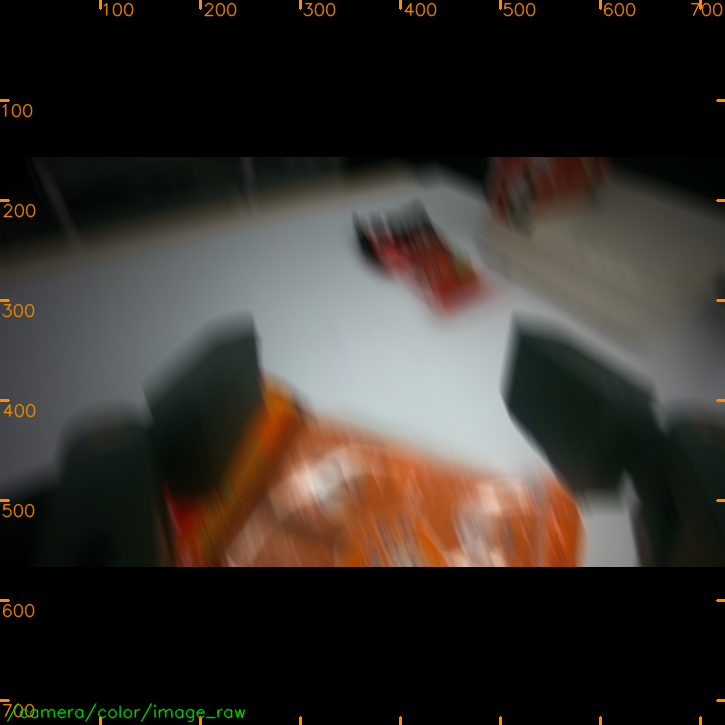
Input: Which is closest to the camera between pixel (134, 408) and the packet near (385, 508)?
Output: the packet near (385, 508)
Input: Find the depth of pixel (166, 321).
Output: approximately 11.8 inches
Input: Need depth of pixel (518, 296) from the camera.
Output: approximately 15.4 inches
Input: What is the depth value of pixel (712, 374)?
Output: approximately 13.2 inches
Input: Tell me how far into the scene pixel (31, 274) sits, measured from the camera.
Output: approximately 12.7 inches
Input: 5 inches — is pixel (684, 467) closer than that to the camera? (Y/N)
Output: Y
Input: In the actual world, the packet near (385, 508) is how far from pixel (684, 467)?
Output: approximately 6.0 inches
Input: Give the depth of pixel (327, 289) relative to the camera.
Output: approximately 14.2 inches
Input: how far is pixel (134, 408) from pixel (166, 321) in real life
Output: approximately 3.5 inches
